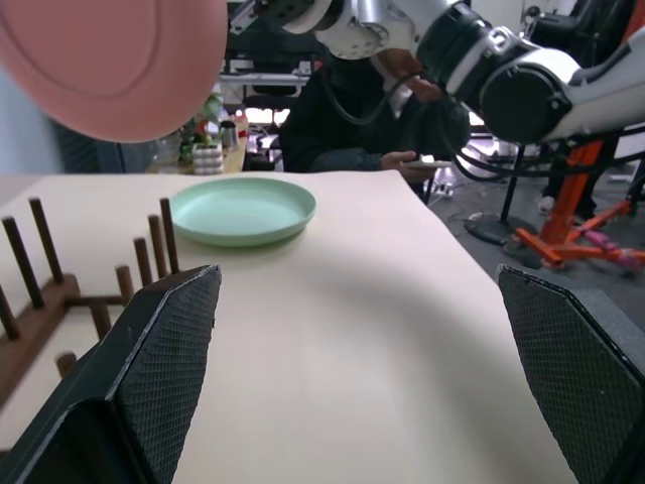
the spot at pixel column 476, row 50 z distance from camera: 31 cm
the spot at pixel column 621, row 411/the spot at pixel column 474, row 15 farther from lens: the spot at pixel column 474, row 15
lens-to-spot at pixel column 586, row 125 distance: 29 cm
